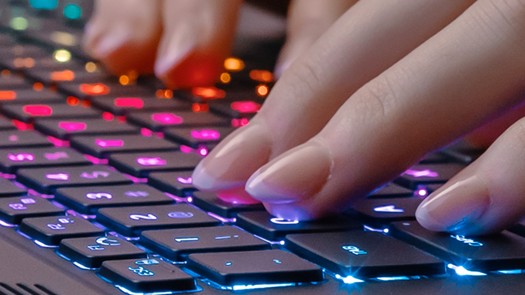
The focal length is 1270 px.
object length the blue backlit key located at <199, 241> (cm) = 1.6
